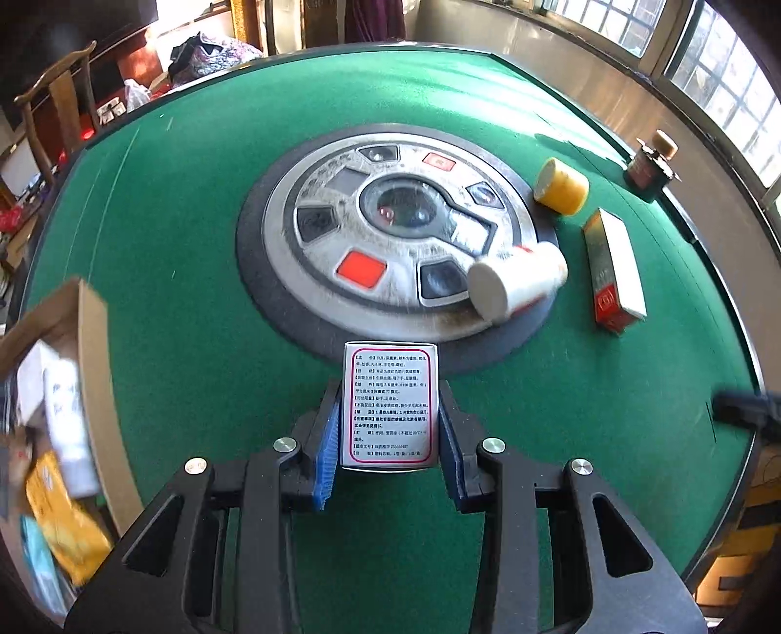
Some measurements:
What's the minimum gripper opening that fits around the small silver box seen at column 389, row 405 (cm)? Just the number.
3.4

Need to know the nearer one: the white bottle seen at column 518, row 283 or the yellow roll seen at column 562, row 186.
white bottle

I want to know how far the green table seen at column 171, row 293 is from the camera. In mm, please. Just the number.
155

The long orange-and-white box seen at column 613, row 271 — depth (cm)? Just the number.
15.6

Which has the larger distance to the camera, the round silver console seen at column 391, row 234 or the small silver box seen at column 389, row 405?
round silver console

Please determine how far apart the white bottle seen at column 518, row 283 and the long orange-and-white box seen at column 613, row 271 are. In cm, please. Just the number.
8.7

